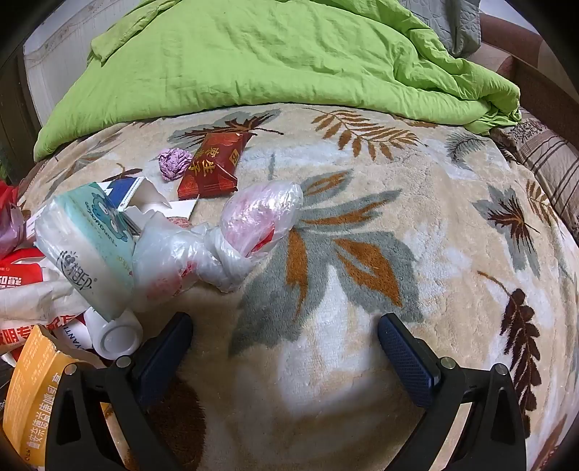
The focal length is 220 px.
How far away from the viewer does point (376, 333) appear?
0.099 meters

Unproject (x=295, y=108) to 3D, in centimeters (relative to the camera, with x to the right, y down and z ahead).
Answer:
(1.4, -20.4, 27.4)

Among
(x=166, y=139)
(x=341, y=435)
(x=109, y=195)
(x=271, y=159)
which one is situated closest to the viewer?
(x=341, y=435)

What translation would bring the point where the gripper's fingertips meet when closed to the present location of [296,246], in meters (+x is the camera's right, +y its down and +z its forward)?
(0.005, -0.039, 0.004)

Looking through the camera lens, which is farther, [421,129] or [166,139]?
[421,129]

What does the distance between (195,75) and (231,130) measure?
165mm

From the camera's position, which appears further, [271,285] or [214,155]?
[214,155]

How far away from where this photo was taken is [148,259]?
8.3cm

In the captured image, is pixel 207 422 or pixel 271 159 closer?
pixel 207 422

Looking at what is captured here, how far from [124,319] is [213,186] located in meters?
0.113

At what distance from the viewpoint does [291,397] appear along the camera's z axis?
3.22 inches

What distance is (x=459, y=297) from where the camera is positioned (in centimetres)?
10.4

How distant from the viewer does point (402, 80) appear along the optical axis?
0.322 metres

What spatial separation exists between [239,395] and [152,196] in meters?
0.142

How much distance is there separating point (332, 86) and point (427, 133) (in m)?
0.169

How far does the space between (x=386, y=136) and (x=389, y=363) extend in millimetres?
242

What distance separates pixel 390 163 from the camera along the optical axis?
0.184 meters

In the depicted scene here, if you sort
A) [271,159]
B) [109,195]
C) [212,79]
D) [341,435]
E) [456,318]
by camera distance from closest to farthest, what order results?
[341,435] < [456,318] < [109,195] < [271,159] < [212,79]

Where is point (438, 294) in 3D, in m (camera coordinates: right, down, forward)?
(0.091, 0.026, 0.107)

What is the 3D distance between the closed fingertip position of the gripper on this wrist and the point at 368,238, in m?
0.068

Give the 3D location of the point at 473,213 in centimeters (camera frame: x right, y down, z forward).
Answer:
(17.5, -3.5, 15.1)

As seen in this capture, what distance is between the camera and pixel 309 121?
0.799 feet

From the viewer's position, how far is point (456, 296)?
0.105m

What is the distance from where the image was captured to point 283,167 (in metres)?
0.179

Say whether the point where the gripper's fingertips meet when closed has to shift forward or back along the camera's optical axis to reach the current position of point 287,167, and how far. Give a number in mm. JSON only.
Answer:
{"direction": "forward", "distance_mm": 50}

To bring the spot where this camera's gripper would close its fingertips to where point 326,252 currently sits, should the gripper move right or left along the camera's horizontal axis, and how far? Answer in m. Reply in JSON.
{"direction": "right", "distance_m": 0.023}

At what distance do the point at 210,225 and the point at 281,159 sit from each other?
90 millimetres
